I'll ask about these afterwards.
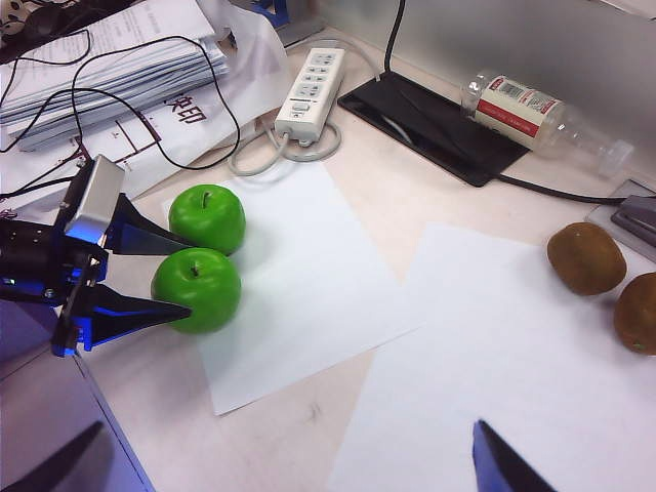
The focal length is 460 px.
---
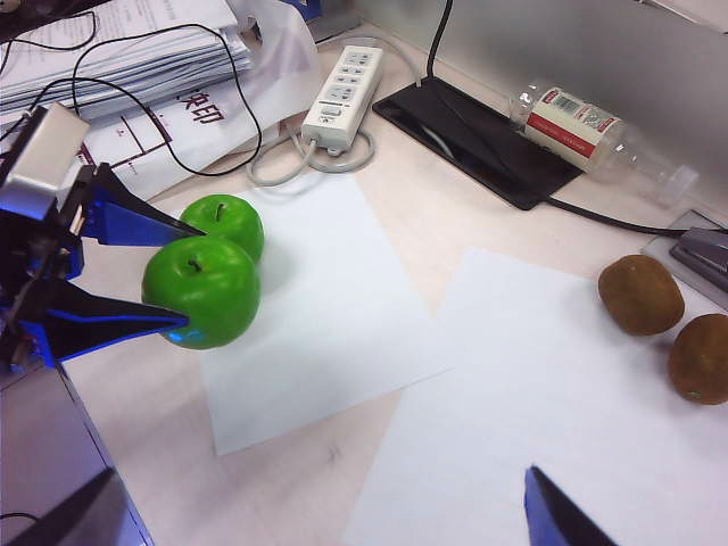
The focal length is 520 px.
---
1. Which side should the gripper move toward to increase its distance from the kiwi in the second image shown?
left
